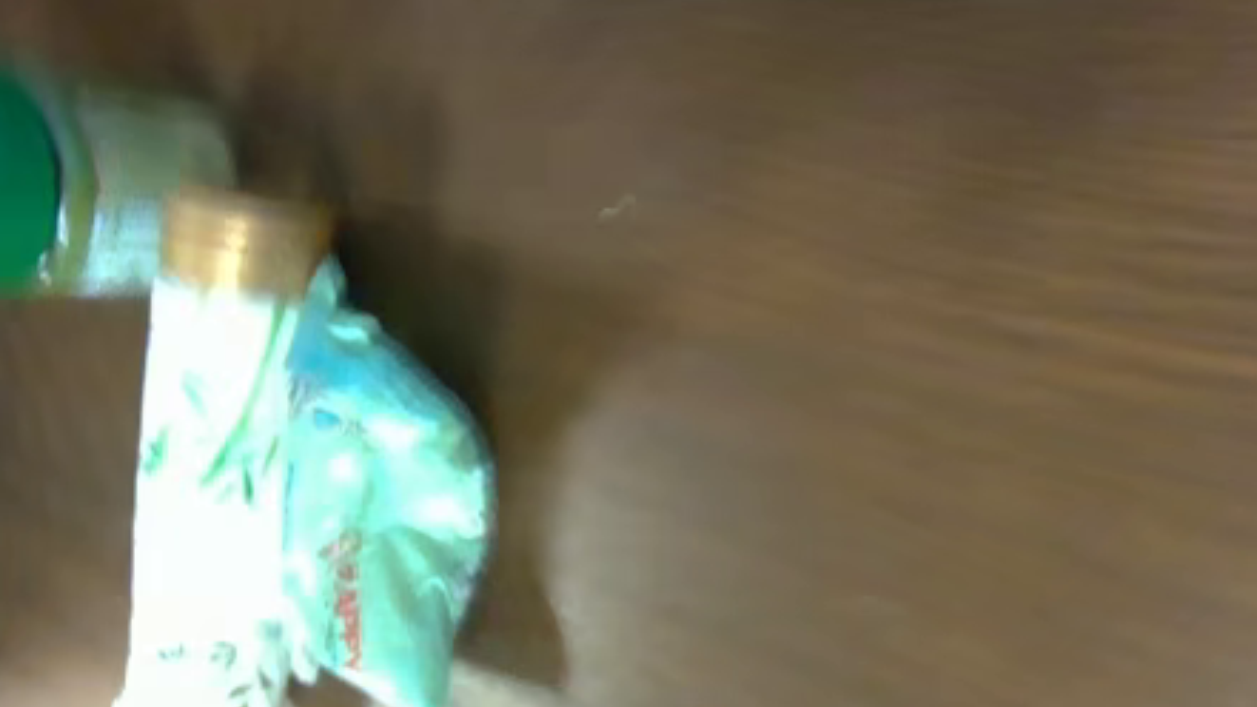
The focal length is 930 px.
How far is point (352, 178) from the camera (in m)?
0.291
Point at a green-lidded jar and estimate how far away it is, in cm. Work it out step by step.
Pixel: (27, 166)
Opposite edges: (7, 291), (60, 84)
Span in the image = sqrt((60 - 7)**2 + (291 - 84)**2) = 214 px
Real span ~ 6.3 cm
Distance = focal length * real span / span in the image = 930 * 6.3 / 214 = 27.4 cm
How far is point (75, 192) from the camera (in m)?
0.267
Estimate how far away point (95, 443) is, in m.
0.402
